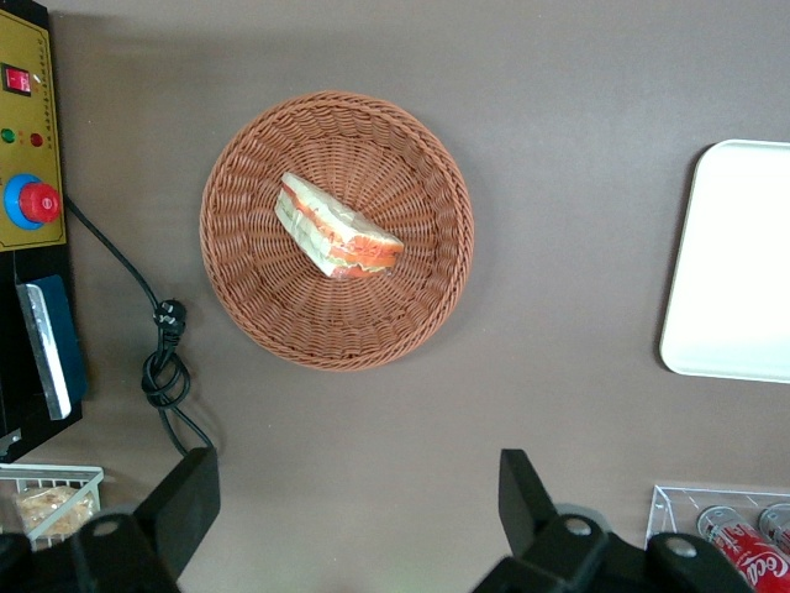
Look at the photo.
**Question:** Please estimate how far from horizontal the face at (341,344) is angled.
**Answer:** 55°

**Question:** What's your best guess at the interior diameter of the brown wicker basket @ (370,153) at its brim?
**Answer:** 27 cm

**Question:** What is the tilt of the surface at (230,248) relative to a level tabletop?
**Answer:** 60°

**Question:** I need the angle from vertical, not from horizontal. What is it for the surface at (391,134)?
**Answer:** 28°

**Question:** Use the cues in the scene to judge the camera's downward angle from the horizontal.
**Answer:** 78°

